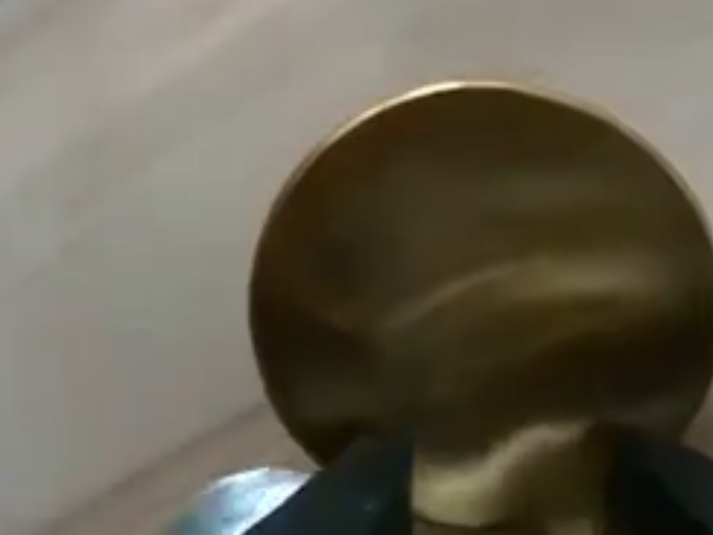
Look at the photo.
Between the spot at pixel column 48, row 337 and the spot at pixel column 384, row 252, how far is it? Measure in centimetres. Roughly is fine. Just about 5cm.
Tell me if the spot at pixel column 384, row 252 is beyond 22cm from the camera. No
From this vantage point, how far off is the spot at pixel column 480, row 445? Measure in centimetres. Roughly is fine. It's 10cm away.
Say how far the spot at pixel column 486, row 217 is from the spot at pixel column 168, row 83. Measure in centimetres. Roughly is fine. About 4cm, straight-line.
